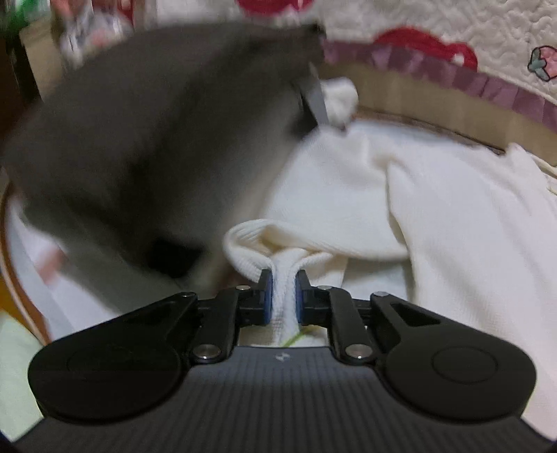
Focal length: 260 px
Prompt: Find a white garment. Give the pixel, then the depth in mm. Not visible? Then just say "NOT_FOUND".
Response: column 452, row 209, 216 mm

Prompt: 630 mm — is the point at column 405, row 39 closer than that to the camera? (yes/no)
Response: yes

